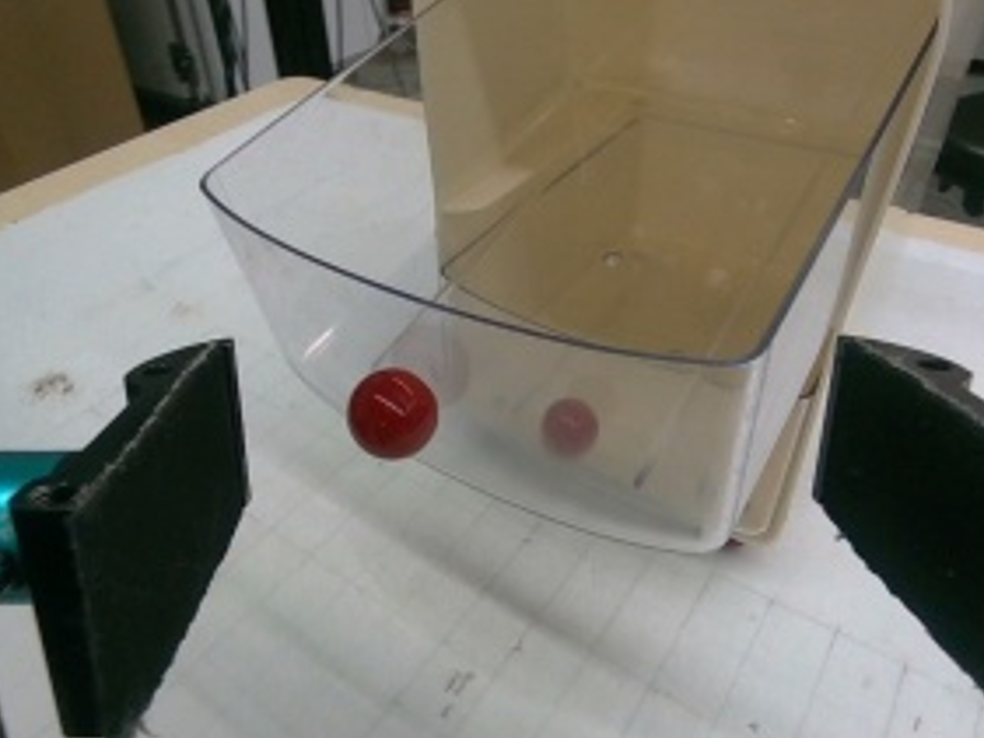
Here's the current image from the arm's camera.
Estimate how far from the lens the glossy red ball knob at column 393, row 400 is.
A: 2.6 in
B: 0.6 in
C: 5.5 in
D: 1.2 in
C

How wide should I open the fingers to get around the glossy red ball knob at column 393, row 400?
A: 1.2 in
B: 2.4 in
C: 0.6 in
C

